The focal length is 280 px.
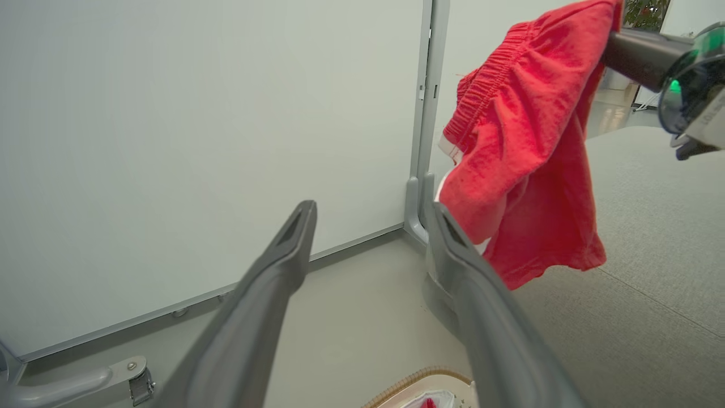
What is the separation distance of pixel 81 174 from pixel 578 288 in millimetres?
816

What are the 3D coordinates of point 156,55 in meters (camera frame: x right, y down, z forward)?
(-0.342, -0.268, 0.444)

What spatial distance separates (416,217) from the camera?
2.932 feet

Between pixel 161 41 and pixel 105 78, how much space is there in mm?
108

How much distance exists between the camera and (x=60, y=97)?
1.335 ft

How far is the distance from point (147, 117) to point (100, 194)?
0.171 m

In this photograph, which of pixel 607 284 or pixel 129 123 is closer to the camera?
pixel 607 284

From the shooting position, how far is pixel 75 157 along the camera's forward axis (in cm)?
45.2

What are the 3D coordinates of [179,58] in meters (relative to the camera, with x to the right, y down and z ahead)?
(-0.313, -0.271, 0.461)

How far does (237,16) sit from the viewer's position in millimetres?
472

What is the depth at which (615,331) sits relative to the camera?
0.348 metres

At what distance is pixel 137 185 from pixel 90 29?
25.8cm

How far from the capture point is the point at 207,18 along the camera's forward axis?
454mm

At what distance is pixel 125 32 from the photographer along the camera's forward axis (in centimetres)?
40.9

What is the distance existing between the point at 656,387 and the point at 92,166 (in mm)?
899

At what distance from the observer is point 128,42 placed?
1.371 feet

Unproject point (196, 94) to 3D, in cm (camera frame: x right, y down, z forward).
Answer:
(-30.4, -22.4, 50.0)

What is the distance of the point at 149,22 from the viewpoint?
0.419m

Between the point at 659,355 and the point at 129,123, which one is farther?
the point at 129,123

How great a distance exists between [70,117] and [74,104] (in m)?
0.022
